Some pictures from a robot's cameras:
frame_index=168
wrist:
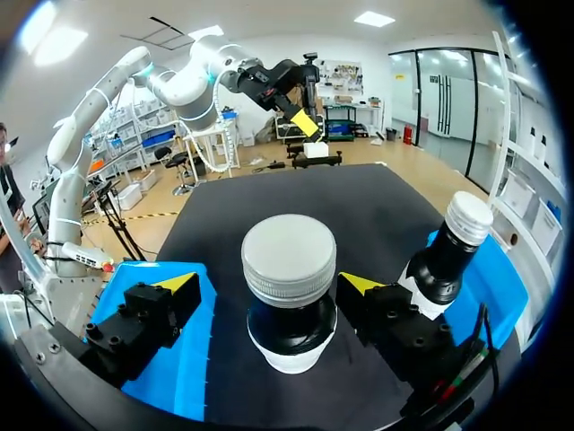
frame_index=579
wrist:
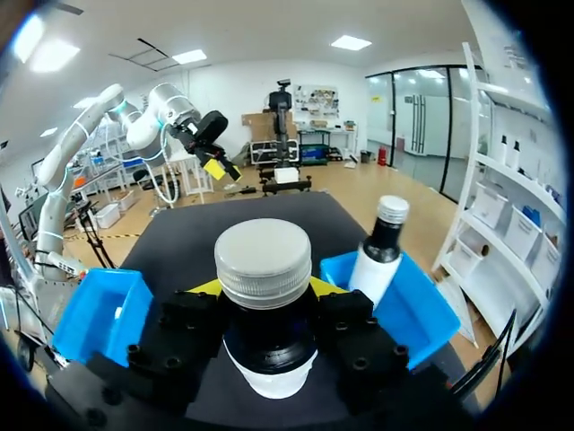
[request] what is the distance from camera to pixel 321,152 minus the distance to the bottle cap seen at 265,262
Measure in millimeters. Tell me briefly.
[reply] Something like 3896 mm.
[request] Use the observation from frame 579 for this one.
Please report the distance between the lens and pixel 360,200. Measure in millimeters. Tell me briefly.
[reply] It's 2352 mm away.
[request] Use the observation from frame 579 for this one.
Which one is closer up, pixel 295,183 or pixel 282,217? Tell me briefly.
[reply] Pixel 282,217, by the look of it.
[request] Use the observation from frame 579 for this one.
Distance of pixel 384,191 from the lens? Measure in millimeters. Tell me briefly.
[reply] Estimated at 2553 mm.
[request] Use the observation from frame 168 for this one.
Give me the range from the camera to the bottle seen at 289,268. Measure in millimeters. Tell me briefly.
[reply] Looks like 66 mm.
